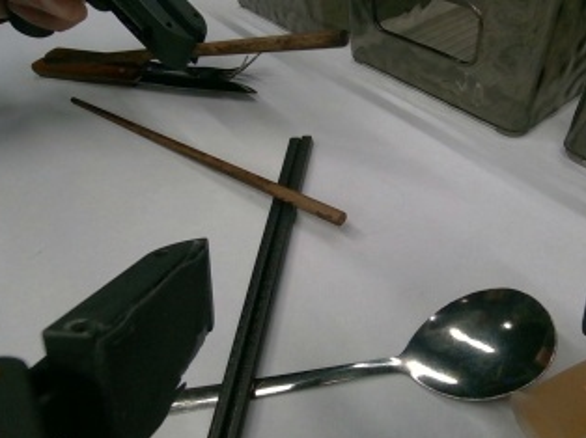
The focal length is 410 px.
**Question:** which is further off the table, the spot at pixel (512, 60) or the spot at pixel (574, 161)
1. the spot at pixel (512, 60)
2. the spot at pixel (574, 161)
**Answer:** 1. the spot at pixel (512, 60)

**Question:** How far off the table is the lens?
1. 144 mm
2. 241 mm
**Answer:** 1. 144 mm

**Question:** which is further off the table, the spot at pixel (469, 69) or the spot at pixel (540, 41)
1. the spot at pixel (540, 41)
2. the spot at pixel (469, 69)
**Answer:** 1. the spot at pixel (540, 41)

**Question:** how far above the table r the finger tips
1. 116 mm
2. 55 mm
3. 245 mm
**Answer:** 2. 55 mm

